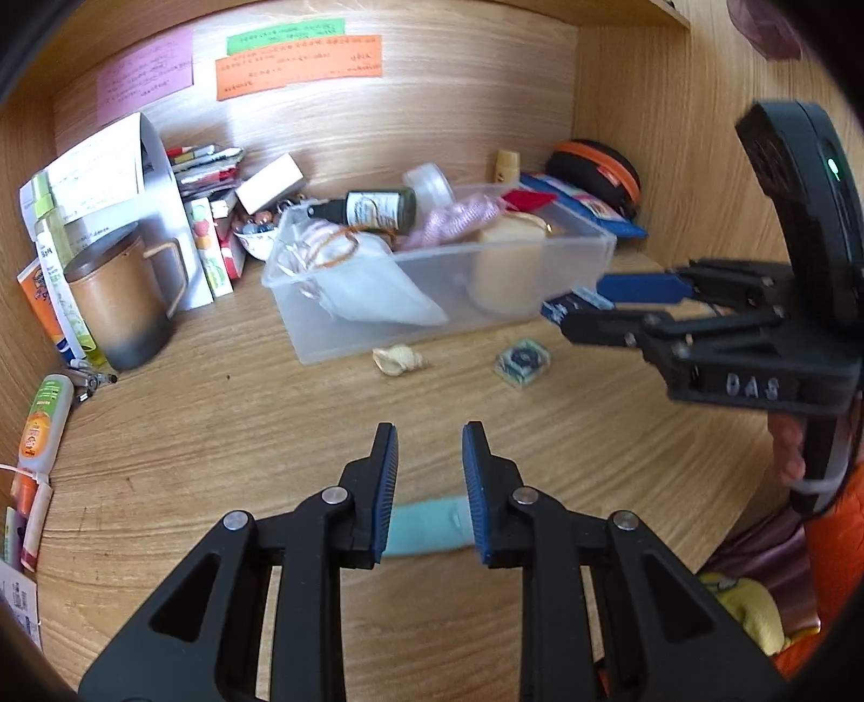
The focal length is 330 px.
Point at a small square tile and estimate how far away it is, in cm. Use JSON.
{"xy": [523, 362], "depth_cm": 21.3}
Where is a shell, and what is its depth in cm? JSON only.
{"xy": [399, 358], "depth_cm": 21.7}
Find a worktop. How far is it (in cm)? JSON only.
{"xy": [216, 432], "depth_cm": 17.9}
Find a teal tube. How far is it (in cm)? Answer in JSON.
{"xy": [427, 526], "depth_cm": 13.3}
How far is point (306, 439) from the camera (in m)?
0.181
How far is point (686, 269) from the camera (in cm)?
14.4
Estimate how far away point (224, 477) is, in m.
0.156
